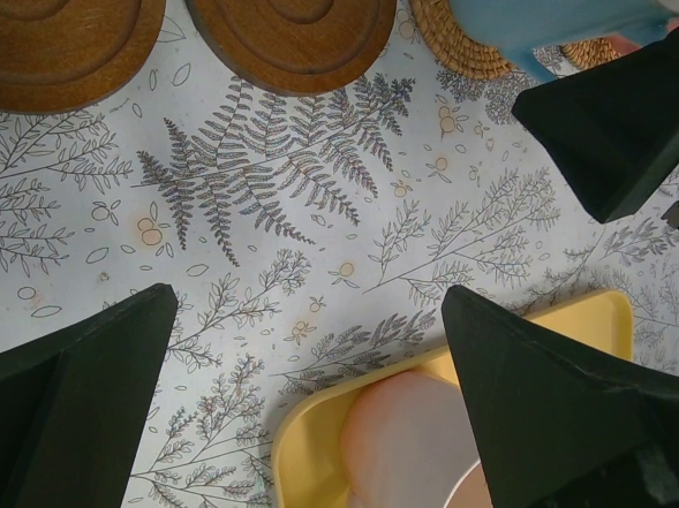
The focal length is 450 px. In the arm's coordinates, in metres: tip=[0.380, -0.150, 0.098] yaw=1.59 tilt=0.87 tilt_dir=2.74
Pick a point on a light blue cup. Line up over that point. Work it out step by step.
Light blue cup: pixel (517, 4)
Spot straight below the gripper: (235, 258)
Offset right in the image ≈ 0.120 m
Offset up in the image ≈ 0.123 m
Image right, in the arm's axes = (cos(yaw), sin(yaw)) = (cos(1.59), sin(1.59)) = (-0.019, 1.000)
Image up, in the arm's axes = (-sin(yaw), cos(yaw)) = (-1.000, -0.019)
Move = offset right · image right + offset up · image up = 0.120 · (-0.019, 1.000) + 0.123 · (-1.000, -0.019) = (-0.125, 0.118) m
Target = tip + move = (0.380, -0.150) + (-0.125, 0.118) = (0.255, -0.032) m
Distance to move = √((-0.125)² + 0.118²) = 0.172 m
Lined up before the move (within 0.02 m)? 0.172 ≥ 0.02, so no
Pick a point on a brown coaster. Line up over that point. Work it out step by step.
Brown coaster: pixel (299, 23)
Spot straight below the gripper: (235, 258)
Offset right in the image ≈ 0.029 m
Offset up in the image ≈ 0.114 m
Image right, in the arm's axes = (cos(yaw), sin(yaw)) = (cos(1.59), sin(1.59)) = (-0.019, 1.000)
Image up, in the arm's axes = (-sin(yaw), cos(yaw)) = (-1.000, -0.019)
Move = offset right · image right + offset up · image up = 0.029 · (-0.019, 1.000) + 0.114 · (-1.000, -0.019) = (-0.115, 0.027) m
Target = tip + move = (0.380, -0.150) + (-0.115, 0.027) = (0.265, -0.123) m
Distance to move = √((-0.115)² + 0.027²) = 0.118 m
Lined up before the move (within 0.02 m)? 0.118 ≥ 0.02, so no
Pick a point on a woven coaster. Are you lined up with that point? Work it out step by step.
Woven coaster: pixel (462, 55)
Spot straight below the gripper: (235, 258)
Offset right in the image ≈ 0.134 m
Offset up in the image ≈ 0.113 m
Image right, in the arm's axes = (cos(yaw), sin(yaw)) = (cos(1.59), sin(1.59)) = (-0.019, 1.000)
Image up, in the arm's axes = (-sin(yaw), cos(yaw)) = (-1.000, -0.019)
Move = offset right · image right + offset up · image up = 0.134 · (-0.019, 1.000) + 0.113 · (-1.000, -0.019) = (-0.116, 0.132) m
Target = tip + move = (0.380, -0.150) + (-0.116, 0.132) = (0.264, -0.018) m
Distance to move = √((-0.116)² + 0.132²) = 0.176 m
Lined up (within 0.02 m)? 0.176 ≥ 0.02, so no
